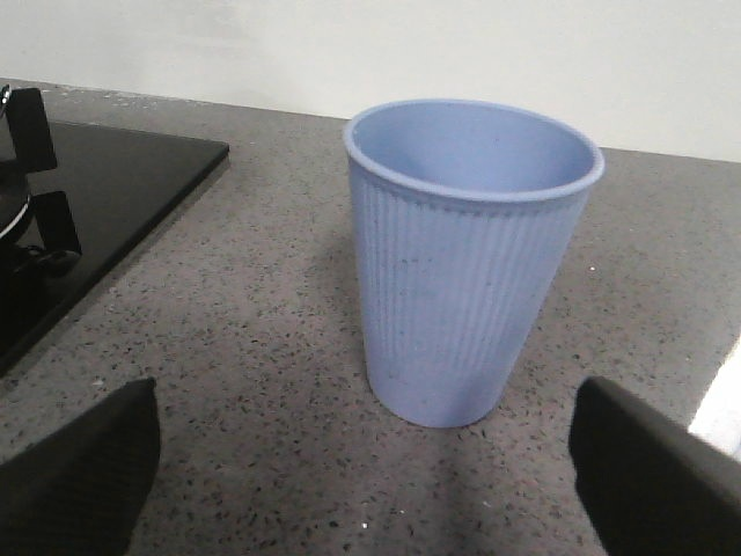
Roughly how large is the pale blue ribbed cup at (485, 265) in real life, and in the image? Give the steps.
Actual size ~ 11.3 cm
Edge pixels: (469, 101), (498, 399)
Size in the image = sqrt((498 - 469)**2 + (399 - 101)**2) = 299 px
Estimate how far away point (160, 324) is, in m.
0.26
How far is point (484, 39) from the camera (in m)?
0.45
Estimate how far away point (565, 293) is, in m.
0.30
